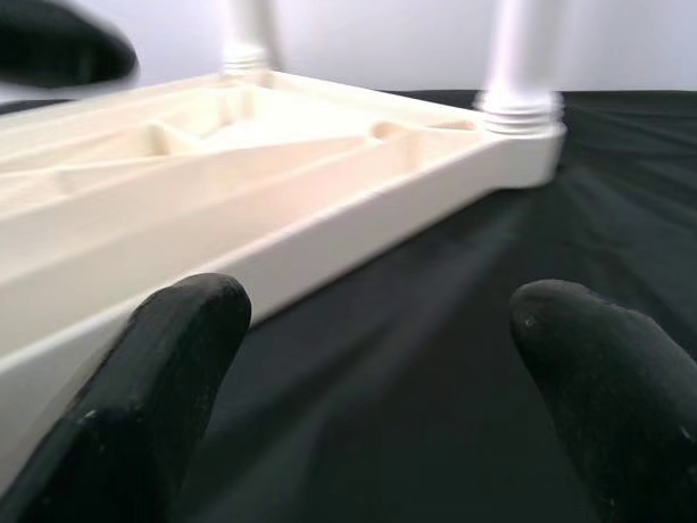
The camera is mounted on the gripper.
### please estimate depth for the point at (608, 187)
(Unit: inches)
About 11 in.

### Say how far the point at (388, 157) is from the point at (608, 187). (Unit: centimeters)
About 13 cm.

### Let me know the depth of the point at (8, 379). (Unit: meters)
About 0.12 m.

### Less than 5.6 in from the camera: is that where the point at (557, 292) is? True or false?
True.

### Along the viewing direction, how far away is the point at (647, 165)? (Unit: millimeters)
About 291 mm.

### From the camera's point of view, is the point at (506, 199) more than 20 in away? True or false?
False.

